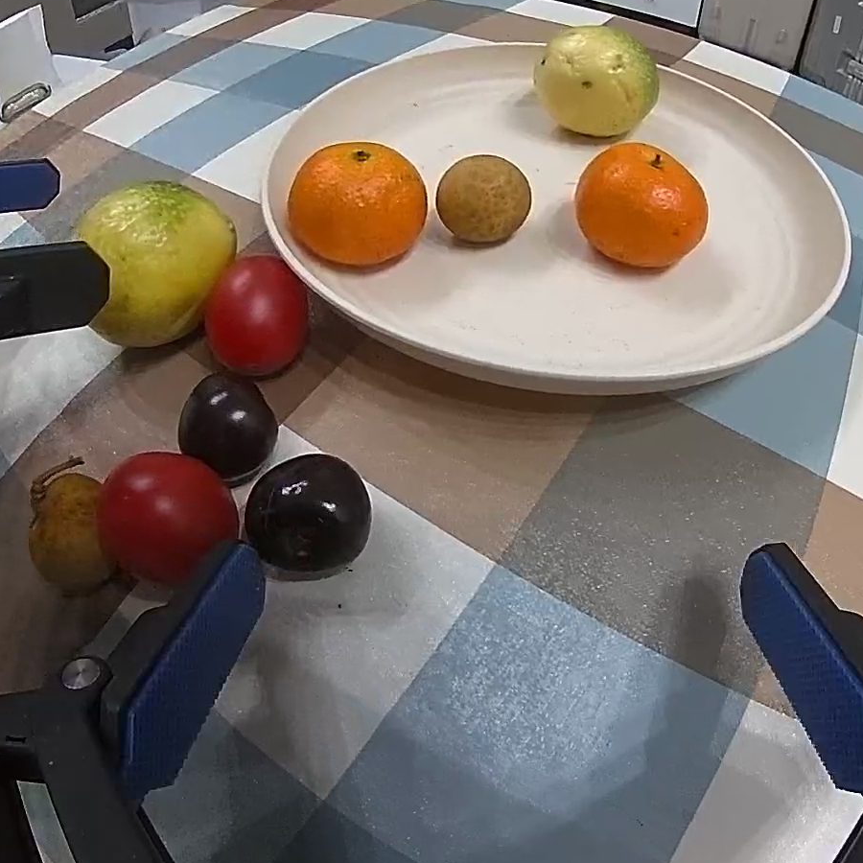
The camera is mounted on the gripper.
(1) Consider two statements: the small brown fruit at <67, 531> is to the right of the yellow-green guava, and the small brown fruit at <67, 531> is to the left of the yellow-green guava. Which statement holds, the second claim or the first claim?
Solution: the second claim
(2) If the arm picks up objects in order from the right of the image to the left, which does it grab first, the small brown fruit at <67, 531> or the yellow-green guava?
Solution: the yellow-green guava
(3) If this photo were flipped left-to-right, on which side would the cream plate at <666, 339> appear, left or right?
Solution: left
